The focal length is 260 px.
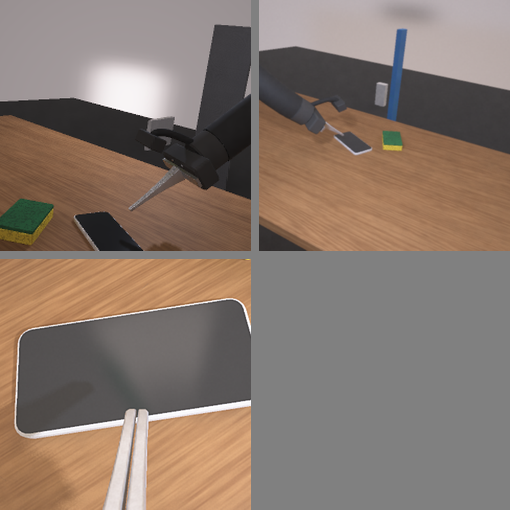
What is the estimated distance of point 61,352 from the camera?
0.173m

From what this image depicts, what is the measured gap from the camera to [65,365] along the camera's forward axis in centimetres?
17.0

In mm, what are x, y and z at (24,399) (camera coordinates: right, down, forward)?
(-60, 9, 168)

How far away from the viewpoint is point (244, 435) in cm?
14.3

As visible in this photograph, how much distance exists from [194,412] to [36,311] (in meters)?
0.133

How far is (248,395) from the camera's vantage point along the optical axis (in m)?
0.142

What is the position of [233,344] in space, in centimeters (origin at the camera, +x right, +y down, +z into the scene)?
(6.6, -2.5, 15.3)

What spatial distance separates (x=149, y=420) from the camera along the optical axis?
152 millimetres

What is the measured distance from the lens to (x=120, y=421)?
152 mm

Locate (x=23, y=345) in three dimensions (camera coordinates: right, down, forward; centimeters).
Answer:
(-6.5, -2.5, 18.0)

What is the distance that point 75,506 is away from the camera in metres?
0.150

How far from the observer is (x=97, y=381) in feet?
0.532

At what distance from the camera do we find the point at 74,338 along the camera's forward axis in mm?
175
